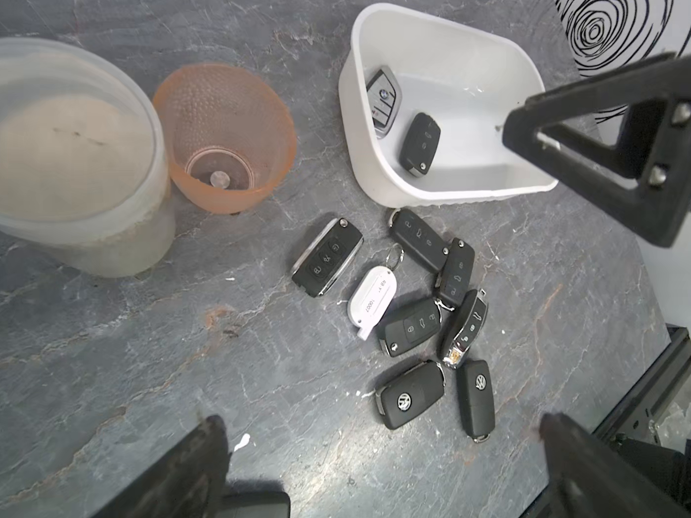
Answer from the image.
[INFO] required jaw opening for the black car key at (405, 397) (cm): 3
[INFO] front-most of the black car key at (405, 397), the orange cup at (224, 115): orange cup
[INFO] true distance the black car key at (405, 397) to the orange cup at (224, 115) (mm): 243
